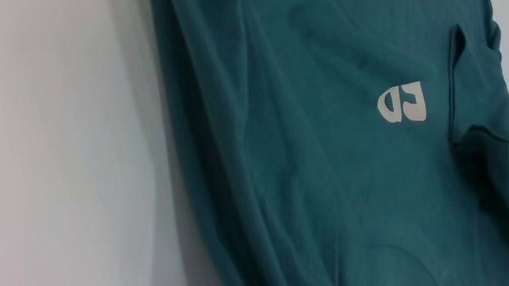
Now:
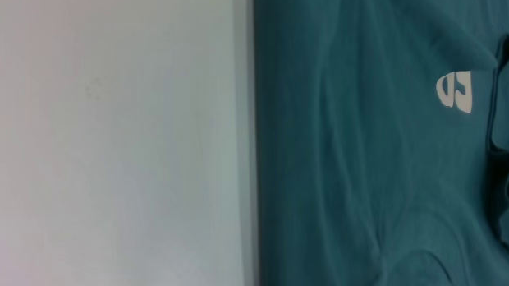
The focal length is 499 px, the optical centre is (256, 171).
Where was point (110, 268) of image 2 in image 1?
out of view
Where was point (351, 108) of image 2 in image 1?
[268, 262]
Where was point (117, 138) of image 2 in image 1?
out of view
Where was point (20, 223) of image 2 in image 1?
out of view
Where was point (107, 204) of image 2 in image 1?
out of view
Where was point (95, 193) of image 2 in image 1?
out of view
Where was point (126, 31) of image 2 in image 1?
out of view
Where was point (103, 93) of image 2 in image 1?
out of view
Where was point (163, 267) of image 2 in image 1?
out of view
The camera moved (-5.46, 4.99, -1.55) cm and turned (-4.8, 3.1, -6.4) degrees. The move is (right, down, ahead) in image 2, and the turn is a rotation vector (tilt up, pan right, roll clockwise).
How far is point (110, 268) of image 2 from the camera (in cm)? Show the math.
In image 1: out of view, so can't triangulate
Depth ≈ 14.1 cm
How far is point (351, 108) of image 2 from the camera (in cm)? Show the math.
In image 1: (268, 262)
Lens distortion: small
Without the rotation = (268, 262) rotated by (4.8, -3.1, 6.4) degrees = (233, 219)
Disparity in x = 233 - 351 = -118 px
Pixels from centre = 233 - 256 = -23 px
Depth = (focal length · move right - pixels from centre · move ahead) / disparity = (499 · (-5.46) - (-23) · (-1.55)) / (-118) = (-2724.54 - 35.65) / (-118) = -2760.19 / (-118) = 23.4 cm
